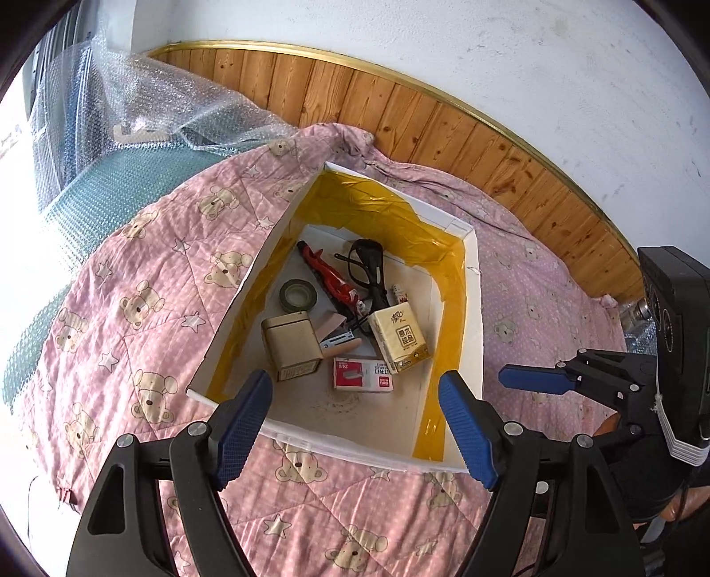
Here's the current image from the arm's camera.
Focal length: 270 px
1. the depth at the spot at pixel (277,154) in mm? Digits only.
430
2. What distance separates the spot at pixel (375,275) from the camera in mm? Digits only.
362
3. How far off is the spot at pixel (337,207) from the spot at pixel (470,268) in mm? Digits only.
200
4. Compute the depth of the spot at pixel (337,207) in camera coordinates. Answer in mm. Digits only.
372
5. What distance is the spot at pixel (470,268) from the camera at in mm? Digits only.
307
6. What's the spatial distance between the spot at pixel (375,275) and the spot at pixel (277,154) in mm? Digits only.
294
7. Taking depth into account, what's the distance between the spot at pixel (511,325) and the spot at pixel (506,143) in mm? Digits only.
380
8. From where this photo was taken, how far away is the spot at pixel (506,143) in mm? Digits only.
442
